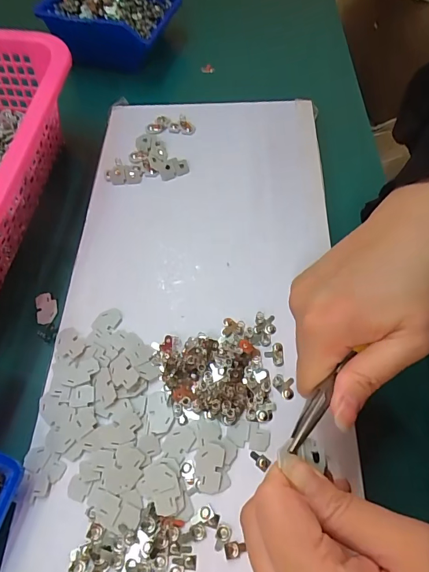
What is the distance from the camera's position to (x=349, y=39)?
39.31 inches

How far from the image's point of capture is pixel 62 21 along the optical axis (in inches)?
16.74

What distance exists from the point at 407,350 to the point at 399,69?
3.705ft

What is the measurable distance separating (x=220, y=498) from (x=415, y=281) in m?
0.164

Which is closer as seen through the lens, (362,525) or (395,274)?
(362,525)

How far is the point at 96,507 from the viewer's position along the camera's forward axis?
0.232 m

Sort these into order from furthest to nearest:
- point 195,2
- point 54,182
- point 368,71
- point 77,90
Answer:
point 368,71 > point 195,2 > point 77,90 > point 54,182

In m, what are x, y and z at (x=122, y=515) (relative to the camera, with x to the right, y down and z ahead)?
(-0.053, 0.132, 0.229)

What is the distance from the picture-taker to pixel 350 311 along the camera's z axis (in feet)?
0.644

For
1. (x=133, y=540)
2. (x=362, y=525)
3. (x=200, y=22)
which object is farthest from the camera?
(x=200, y=22)

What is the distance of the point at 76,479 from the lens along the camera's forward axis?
0.242 m

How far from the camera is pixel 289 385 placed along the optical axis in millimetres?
265

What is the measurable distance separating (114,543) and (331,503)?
0.429ft

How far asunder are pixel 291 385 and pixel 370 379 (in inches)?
3.14

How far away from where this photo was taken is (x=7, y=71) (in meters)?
0.380

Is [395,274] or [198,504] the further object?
[198,504]

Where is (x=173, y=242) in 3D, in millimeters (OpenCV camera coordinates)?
(-46, -48, 438)

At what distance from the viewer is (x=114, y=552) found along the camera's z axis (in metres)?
0.221

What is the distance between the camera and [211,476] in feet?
0.776

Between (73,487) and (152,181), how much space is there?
0.251 m

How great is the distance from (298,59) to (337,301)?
3.167ft

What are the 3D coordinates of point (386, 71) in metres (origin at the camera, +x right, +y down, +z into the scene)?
(0.456, -0.568, 1.053)
